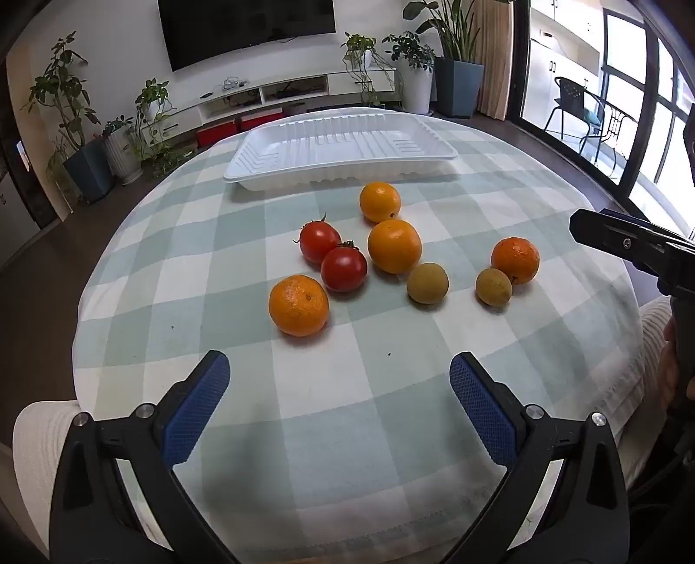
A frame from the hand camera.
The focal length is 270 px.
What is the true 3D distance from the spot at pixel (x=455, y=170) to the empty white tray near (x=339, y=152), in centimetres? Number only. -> 16.6
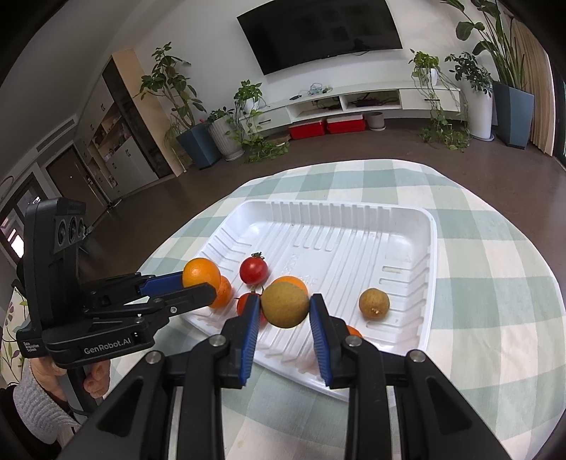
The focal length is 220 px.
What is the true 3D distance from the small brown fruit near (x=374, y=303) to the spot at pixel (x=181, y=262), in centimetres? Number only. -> 29.8
